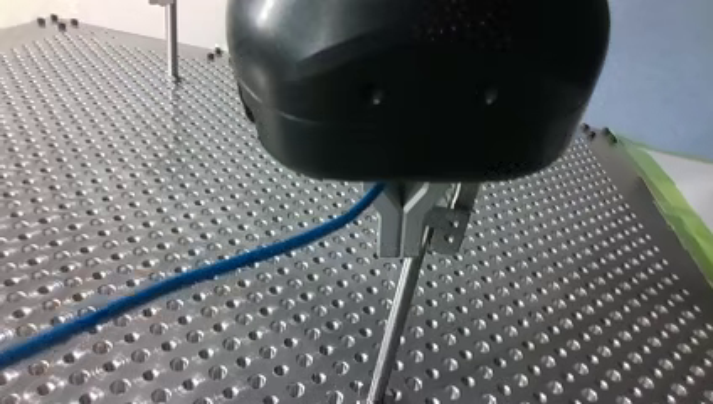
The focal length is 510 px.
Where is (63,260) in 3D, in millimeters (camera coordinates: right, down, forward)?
(-180, 25, 309)

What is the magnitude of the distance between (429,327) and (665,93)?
63.8cm

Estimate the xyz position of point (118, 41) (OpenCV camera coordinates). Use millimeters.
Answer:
(-332, -240, 698)

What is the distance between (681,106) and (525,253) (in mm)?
519

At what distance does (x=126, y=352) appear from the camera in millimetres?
259

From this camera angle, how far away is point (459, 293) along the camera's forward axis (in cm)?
35.5

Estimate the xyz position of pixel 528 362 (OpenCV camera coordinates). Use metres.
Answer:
(0.099, 0.086, 0.303)

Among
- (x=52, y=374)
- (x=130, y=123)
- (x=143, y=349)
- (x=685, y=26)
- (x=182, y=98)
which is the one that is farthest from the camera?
(x=685, y=26)

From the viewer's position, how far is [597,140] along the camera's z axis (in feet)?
2.260

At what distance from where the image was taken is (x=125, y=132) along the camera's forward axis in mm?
469

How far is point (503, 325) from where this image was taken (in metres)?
0.328

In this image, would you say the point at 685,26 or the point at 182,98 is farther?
the point at 685,26

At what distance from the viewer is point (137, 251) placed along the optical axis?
1.087 feet

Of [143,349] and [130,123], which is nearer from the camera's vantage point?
[143,349]

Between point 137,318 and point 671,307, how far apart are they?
0.366 meters

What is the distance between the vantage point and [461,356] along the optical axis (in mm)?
303

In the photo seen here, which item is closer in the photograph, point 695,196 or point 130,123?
point 130,123

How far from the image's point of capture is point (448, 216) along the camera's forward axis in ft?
0.620

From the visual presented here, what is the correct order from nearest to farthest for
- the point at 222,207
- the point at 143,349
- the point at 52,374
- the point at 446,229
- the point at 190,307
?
the point at 446,229, the point at 52,374, the point at 143,349, the point at 190,307, the point at 222,207

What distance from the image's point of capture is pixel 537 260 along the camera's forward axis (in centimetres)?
40.3

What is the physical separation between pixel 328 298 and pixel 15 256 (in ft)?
0.615

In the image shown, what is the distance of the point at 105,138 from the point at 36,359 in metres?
0.259

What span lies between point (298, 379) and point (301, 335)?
0.103 ft
